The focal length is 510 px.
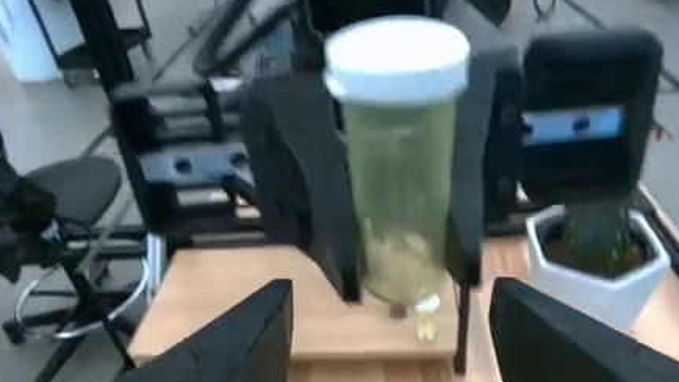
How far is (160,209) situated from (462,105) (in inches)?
4.52

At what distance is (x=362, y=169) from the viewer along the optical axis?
10.6cm

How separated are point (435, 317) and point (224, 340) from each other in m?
0.555

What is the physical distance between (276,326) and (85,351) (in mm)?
1944

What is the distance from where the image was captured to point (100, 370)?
65.26 inches

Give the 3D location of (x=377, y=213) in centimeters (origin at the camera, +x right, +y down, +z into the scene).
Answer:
(0.8, 0.5, 11.0)

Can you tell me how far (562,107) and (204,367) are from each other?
151 millimetres

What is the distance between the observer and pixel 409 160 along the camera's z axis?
0.331 feet

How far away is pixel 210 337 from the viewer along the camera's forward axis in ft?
0.246

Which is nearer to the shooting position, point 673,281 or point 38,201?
point 673,281

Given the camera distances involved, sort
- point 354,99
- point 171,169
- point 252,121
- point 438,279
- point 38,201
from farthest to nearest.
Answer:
point 38,201, point 171,169, point 252,121, point 438,279, point 354,99

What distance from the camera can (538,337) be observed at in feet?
0.262

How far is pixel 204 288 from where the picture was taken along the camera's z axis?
0.689 meters

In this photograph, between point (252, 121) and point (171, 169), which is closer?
point (252, 121)

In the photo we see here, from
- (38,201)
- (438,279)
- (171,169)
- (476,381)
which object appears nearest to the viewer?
(438,279)

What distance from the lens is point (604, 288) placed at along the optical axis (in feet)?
1.629

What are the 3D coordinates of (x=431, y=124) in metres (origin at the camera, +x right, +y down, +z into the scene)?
(0.018, -0.013, 0.097)

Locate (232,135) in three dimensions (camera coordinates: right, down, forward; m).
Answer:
(-0.037, -0.019, 0.177)

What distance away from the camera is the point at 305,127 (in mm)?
149

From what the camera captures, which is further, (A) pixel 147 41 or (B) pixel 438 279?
(A) pixel 147 41

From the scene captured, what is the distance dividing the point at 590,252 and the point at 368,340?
26.3 cm

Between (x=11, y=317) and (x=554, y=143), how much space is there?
7.067 ft

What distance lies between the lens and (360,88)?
0.303 feet
